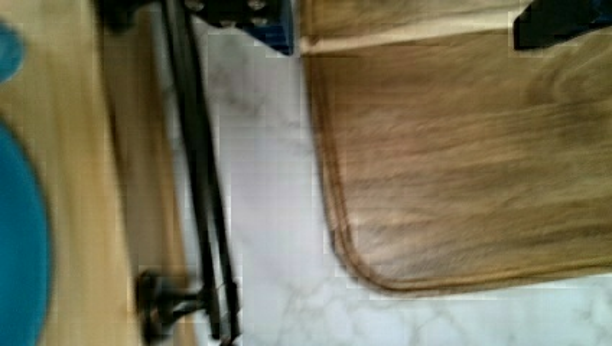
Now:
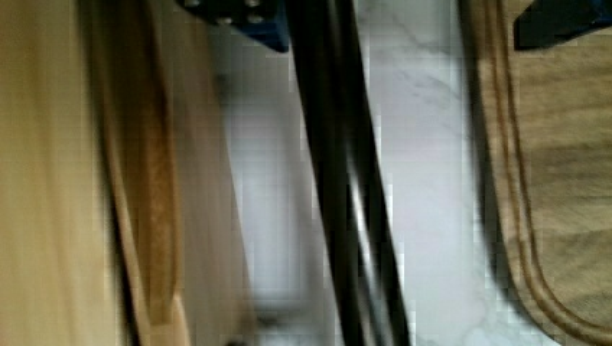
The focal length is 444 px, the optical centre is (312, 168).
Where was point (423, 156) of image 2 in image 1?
[291, 185]
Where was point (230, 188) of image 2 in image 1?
[179, 202]
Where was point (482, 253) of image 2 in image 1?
[324, 240]
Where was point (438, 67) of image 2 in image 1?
[299, 135]
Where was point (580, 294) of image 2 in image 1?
[373, 261]
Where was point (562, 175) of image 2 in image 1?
[362, 195]
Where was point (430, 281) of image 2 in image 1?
[295, 257]
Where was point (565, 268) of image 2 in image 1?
[364, 246]
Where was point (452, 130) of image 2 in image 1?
[307, 170]
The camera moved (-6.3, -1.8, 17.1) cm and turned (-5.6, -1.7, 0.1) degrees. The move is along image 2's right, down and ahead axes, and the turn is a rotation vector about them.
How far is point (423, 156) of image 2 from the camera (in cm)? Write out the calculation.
Same point in image 1: (291, 185)
Lens distortion: small
Without the rotation = (291, 185) rotated by (5.6, 1.7, -0.1) degrees = (304, 142)
Disparity in x = 304 - 423 = -119 px
Pixels from centre = 304 - 312 = -8 px
Depth = (focal length * move right - pixels from centre * move ahead) / disparity = (444 * (-6.3) - (-8) * 17.1) / (-119) = (-2797.2 - (-136.8)) / (-119) = -2660.4 / (-119) = 22.4 cm
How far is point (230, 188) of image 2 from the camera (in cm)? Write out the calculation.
Same point in image 1: (179, 202)
Lens distortion: small
Without the rotation = (179, 202) rotated by (5.6, 1.7, -0.1) degrees = (194, 159)
Disparity in x = 194 - 230 = -36 px
Pixels from centre = 194 - 312 = -118 px
Depth = (focal length * move right - pixels from centre * move ahead) / disparity = (444 * (-6.3) - (-118) * 17.1) / (-36) = (-2797.2 - (-2017.8)) / (-36) = -779.4 / (-36) = 21.6 cm
